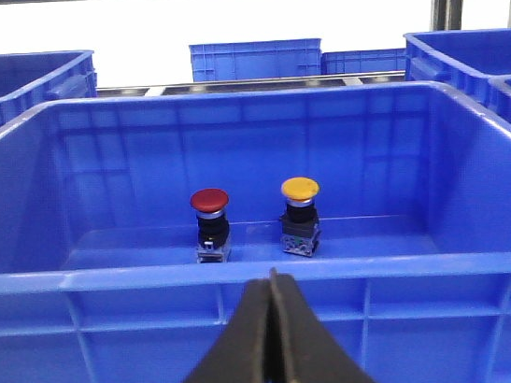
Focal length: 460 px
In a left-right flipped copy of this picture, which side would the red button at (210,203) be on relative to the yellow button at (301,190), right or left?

Right

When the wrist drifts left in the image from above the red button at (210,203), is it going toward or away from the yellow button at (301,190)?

Away from

